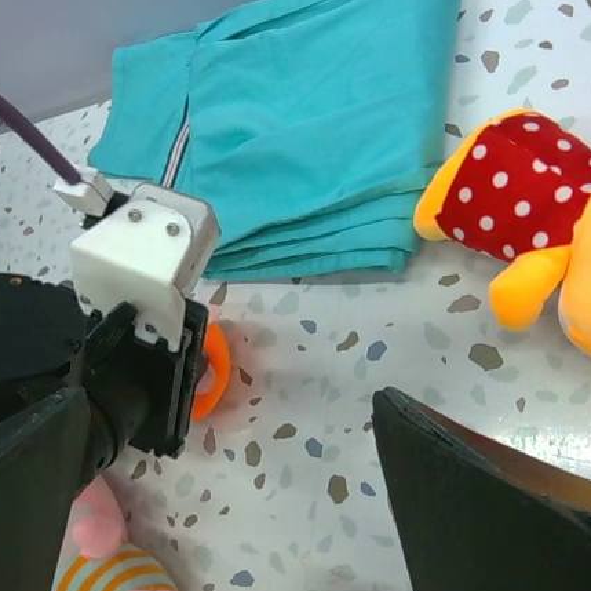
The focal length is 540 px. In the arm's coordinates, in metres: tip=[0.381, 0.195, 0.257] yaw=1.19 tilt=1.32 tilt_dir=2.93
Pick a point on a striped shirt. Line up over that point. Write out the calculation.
Striped shirt: pixel (91, 586)
Where the gripper would land: (435, 487)
Gap right in the image ≈ -0.222 m
Gap up in the image ≈ -0.059 m
Image right, in the arm's axes = (cos(yaw), sin(yaw)) = (cos(1.19), sin(1.19)) = (0.372, 0.928)
Image up, in the arm's axes = (-sin(yaw), cos(yaw)) = (-0.928, 0.372)
Move = gap right × image right + gap up × image up = -0.222 × (0.372, 0.928) + (-0.059) × (-0.928, 0.372) = (-0.028, -0.228) m
Goal = tip + move = (0.381, 0.195) + (-0.028, -0.228) = (0.353, -0.033) m
Distance to move = √((-0.028)² + (-0.228)²) = 0.230 m
Lined up already (within 0.02 m)? 0.230 ≥ 0.02, so no
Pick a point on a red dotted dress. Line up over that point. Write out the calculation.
Red dotted dress: pixel (526, 179)
Where the gripper would land: (435, 487)
Gap right in the image ≈ 0.086 m
Gap up in the image ≈ 0.144 m
Image right, in the arm's axes = (cos(yaw), sin(yaw)) = (cos(1.19), sin(1.19)) = (0.372, 0.928)
Image up, in the arm's axes = (-sin(yaw), cos(yaw)) = (-0.928, 0.372)
Move = gap right × image right + gap up × image up = 0.086 × (0.372, 0.928) + 0.144 × (-0.928, 0.372) = (-0.102, 0.133) m
Goal = tip + move = (0.381, 0.195) + (-0.102, 0.133) = (0.279, 0.328) m
Distance to move = √((-0.102)² + 0.133²) = 0.168 m
Lined up already (within 0.02 m)? 0.168 ≥ 0.02, so no
